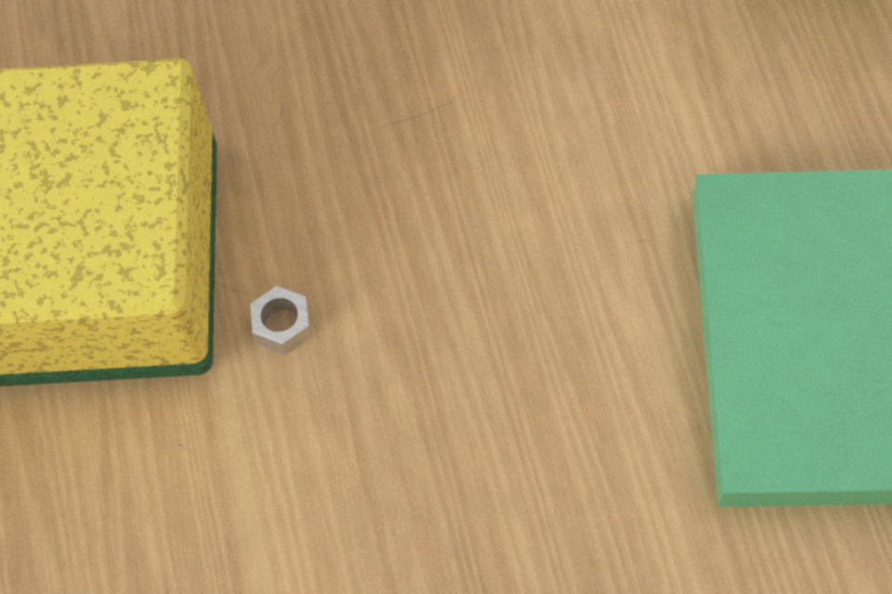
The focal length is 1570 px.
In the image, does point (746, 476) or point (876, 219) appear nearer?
point (746, 476)

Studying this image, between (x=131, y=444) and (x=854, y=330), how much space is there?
0.164 m

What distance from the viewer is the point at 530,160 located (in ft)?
1.251

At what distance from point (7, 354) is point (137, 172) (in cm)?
4.9

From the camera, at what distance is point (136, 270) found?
0.331 metres

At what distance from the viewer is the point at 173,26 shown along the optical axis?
40.2 centimetres

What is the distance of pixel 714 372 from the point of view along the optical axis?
0.345m

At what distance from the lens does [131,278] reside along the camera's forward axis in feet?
1.084

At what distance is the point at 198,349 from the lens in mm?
348

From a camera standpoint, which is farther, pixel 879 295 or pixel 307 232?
pixel 307 232

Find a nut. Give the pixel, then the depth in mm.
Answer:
[275,304], 363 mm

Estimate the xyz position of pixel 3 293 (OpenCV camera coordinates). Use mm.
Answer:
(-93, -1, 330)

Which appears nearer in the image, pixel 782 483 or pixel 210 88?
pixel 782 483

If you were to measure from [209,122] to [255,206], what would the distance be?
0.023 m

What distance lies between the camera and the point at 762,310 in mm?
351

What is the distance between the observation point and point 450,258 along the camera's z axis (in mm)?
371

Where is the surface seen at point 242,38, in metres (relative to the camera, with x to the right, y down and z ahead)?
(-0.052, -0.066, 0.400)

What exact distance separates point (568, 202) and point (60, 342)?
12.3cm
